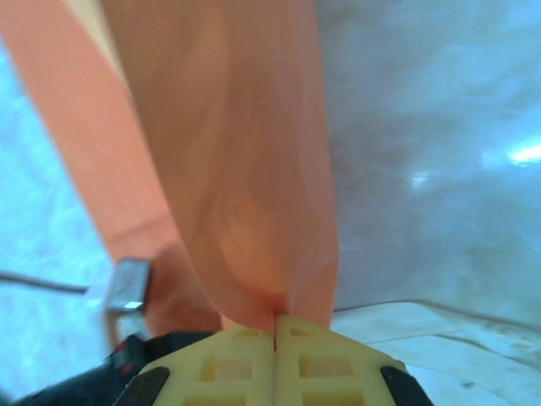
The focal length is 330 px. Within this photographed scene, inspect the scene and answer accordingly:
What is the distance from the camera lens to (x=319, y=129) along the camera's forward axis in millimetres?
220

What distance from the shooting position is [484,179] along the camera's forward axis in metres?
0.186

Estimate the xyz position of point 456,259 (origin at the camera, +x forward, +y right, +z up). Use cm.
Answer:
(19.7, 11.1, -3.1)

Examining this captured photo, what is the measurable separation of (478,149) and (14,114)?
488mm

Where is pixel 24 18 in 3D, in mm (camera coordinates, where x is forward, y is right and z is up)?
(328, -246, 188)

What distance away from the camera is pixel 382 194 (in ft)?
0.698

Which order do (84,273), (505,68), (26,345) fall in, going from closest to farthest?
(505,68)
(84,273)
(26,345)

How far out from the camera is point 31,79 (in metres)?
0.344

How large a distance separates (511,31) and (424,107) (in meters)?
0.053

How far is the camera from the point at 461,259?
196 mm

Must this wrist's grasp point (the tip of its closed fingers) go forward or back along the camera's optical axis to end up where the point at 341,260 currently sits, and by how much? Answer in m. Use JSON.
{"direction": "forward", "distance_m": 0.138}

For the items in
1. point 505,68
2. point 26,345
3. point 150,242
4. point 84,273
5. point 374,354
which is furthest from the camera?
point 26,345

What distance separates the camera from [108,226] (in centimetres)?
32.8

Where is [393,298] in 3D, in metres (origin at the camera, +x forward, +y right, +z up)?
(0.218, 0.081, -0.060)

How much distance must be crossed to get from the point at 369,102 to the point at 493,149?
0.075 metres

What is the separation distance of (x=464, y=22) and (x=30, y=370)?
631 mm

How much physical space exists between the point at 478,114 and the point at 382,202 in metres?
0.072

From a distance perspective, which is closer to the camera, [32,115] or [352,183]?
[352,183]

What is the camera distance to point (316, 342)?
0.073 metres

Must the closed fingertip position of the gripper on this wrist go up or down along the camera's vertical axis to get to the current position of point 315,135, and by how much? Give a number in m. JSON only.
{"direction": "up", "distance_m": 0.081}

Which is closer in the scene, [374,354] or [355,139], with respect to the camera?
[374,354]

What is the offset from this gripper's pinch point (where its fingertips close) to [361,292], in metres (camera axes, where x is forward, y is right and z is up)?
(0.134, 0.061, -0.023)

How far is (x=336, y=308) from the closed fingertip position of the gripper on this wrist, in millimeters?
157

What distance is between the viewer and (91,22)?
292mm

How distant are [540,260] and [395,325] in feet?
0.296

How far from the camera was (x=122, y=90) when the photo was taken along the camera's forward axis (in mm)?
289

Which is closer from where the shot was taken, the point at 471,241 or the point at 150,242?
the point at 471,241
